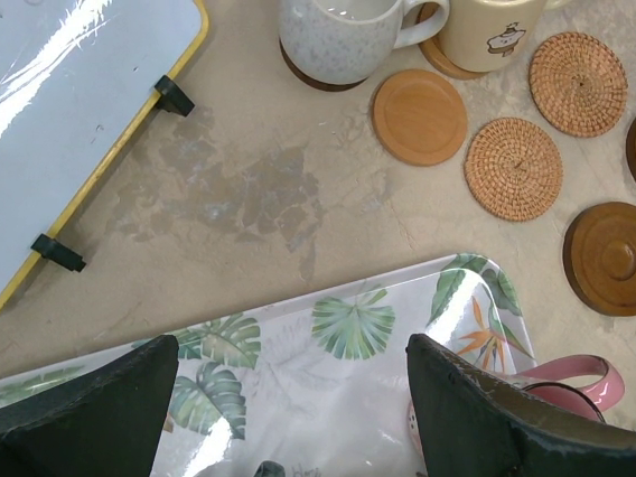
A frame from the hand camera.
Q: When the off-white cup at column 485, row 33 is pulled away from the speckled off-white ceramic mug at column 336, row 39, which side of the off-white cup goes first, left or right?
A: Right.
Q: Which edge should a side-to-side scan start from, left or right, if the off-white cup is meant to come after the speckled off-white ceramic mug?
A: Left.
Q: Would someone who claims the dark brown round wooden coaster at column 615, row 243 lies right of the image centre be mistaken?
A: No.
